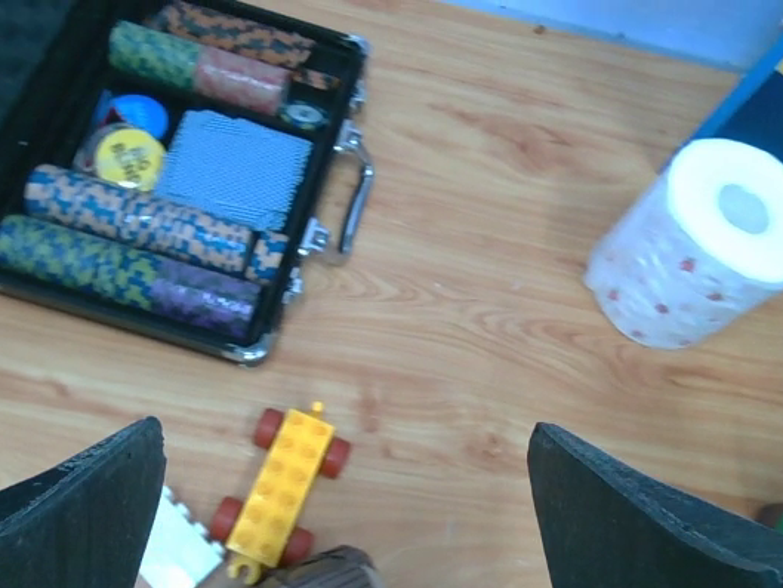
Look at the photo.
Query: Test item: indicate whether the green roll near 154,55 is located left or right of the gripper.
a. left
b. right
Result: a. left
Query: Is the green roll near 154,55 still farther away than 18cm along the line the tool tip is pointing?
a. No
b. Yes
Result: b. Yes
